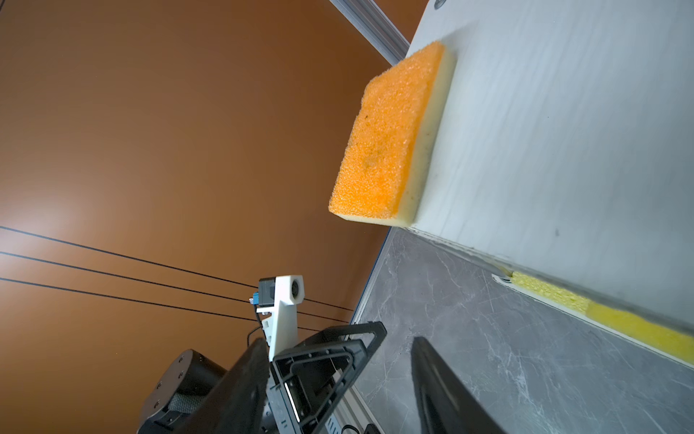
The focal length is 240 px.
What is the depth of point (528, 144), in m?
0.110
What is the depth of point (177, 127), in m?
0.434
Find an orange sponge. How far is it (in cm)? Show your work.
Position in the image: (386, 143)
Edges: (368, 223), (418, 50)
Size in pixels = √((418 − 368)² + (223 − 50)²) = 180 px
Physical size ≈ 11.8 cm
Distance from the camera = focal length × physical size / size in pixels = 240 × 11.8 / 180 = 15.7 cm
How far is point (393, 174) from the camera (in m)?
0.148
